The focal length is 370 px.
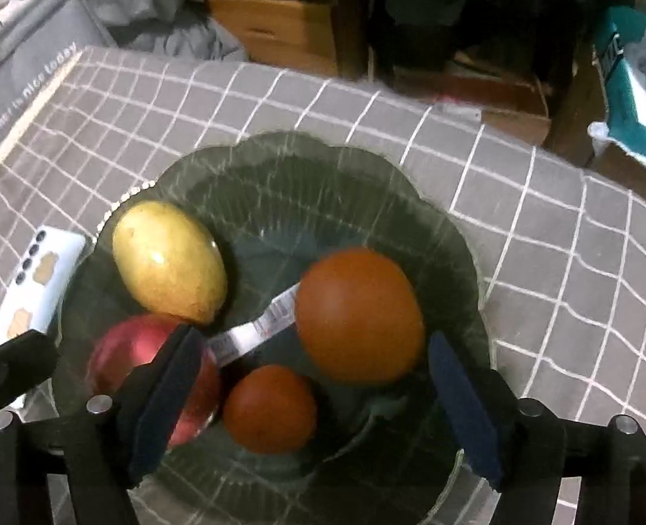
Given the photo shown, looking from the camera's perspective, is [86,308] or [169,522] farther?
[86,308]

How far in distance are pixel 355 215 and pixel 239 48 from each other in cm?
72.8

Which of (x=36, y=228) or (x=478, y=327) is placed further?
(x=36, y=228)

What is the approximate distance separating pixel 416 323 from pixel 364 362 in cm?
2.7

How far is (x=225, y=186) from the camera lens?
244mm

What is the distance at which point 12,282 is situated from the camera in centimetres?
24.4

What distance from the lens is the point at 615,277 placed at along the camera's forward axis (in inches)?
6.64

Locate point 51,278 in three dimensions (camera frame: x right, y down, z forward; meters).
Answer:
(-0.224, 0.017, 0.244)

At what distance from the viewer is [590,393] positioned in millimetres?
151

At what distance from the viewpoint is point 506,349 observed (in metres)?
0.17

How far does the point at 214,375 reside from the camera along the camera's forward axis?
0.17 m

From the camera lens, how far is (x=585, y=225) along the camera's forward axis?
0.601ft

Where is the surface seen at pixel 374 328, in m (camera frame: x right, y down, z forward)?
(0.020, 0.026, 0.143)

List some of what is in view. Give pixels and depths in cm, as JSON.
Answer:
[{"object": "yellow pear", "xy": [167, 262], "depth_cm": 18.2}, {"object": "dark green scalloped plate", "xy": [424, 221], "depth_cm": 17.2}, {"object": "barcode label", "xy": [257, 328], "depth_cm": 21.5}, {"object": "red apple", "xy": [131, 352], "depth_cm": 15.2}, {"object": "large orange", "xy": [359, 317], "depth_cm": 14.3}]

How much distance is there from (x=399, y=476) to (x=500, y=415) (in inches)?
4.50

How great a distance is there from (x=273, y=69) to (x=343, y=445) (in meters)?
0.28

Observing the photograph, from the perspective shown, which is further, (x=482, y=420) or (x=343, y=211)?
(x=343, y=211)

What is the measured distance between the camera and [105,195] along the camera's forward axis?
280 millimetres
